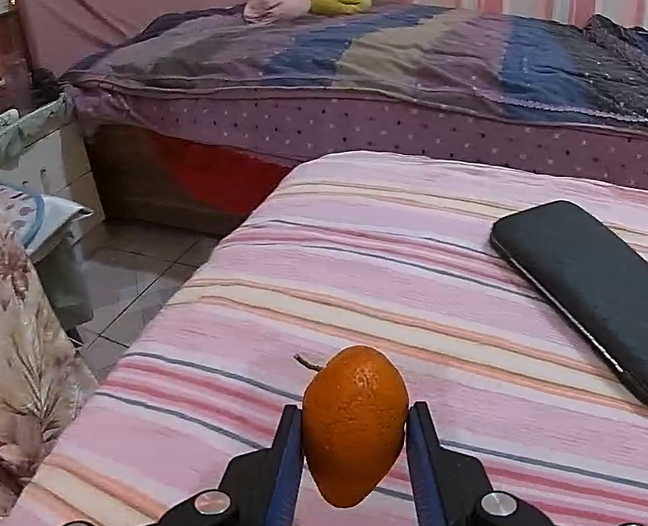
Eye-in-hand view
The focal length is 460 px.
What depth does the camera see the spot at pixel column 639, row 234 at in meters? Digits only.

0.271

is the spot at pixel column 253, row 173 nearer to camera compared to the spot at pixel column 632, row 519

No

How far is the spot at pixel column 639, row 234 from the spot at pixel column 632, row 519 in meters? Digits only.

0.214

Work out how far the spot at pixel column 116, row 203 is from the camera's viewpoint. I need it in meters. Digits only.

1.282

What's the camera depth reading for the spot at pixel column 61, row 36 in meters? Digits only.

1.111

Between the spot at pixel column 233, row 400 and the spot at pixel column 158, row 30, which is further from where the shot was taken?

spot at pixel column 158, row 30

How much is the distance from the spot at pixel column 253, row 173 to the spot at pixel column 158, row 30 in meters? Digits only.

0.757

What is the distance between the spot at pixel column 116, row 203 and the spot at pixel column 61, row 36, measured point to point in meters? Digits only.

0.574

